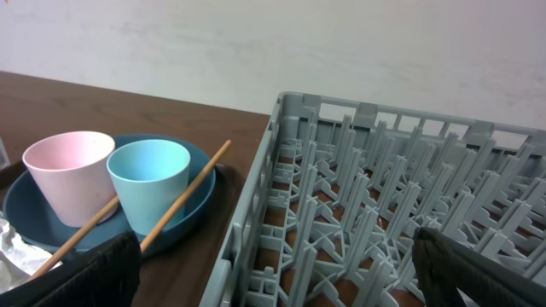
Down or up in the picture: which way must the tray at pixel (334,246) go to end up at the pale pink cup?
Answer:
Up.
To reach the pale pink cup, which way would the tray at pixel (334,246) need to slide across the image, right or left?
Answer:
Left.
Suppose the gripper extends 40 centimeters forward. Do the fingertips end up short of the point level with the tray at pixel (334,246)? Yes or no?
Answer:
No.
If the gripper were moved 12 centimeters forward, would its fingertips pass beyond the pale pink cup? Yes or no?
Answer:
No.
